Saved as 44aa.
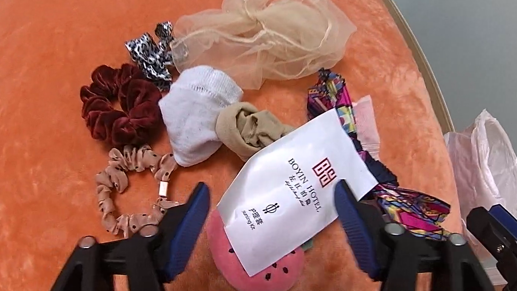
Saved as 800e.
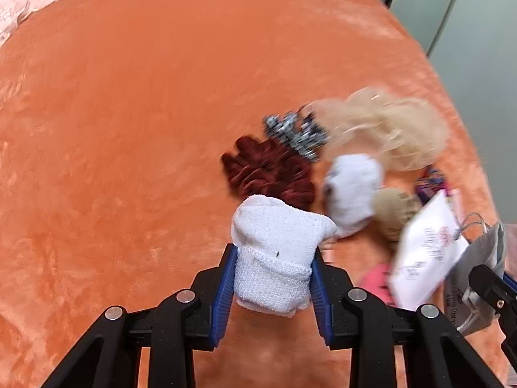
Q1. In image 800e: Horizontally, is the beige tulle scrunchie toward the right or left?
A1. right

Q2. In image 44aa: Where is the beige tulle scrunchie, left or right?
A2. left

